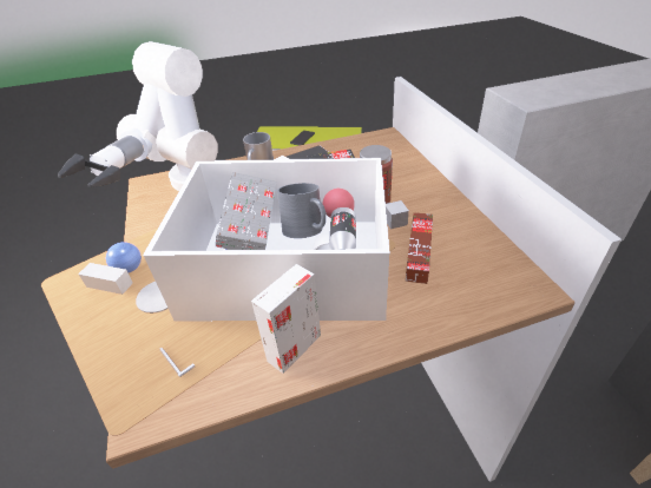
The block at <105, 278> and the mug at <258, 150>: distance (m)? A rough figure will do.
0.52
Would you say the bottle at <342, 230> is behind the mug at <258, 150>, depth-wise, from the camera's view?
No.
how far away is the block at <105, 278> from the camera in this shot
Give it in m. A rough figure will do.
0.84
